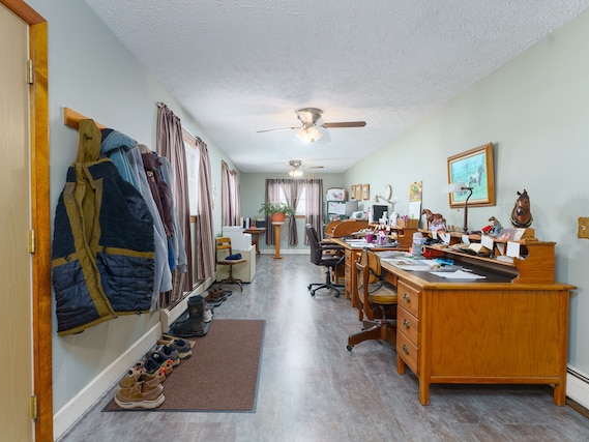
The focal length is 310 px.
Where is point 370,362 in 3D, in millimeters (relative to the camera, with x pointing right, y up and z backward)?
(581, -1099, -2405)

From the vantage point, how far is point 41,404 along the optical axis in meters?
1.40

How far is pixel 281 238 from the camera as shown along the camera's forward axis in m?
8.62

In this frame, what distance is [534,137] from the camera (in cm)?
223

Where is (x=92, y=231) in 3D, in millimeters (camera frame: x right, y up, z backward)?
(-1018, -52, -1502)

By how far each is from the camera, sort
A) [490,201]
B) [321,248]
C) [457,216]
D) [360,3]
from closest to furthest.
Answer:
[360,3], [490,201], [457,216], [321,248]

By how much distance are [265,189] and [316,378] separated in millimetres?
6709

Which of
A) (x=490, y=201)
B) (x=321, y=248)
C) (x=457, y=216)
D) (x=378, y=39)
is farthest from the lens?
(x=321, y=248)

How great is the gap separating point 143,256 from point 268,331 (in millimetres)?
1753

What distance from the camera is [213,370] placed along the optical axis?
221 centimetres

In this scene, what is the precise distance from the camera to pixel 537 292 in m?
1.89

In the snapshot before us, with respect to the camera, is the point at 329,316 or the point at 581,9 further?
the point at 329,316

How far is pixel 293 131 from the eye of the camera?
4374 millimetres

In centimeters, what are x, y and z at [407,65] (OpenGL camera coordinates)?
(90, 125, -252)

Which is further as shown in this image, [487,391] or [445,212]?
[445,212]

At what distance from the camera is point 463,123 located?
3051mm

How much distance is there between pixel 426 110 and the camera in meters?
3.57

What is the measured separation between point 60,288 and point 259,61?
2.03m

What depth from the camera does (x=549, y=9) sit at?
73.1 inches

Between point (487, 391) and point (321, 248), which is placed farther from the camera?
point (321, 248)

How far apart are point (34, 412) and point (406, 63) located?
3200mm

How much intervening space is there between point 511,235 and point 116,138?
8.29 feet

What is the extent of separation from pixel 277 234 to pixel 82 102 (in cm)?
621
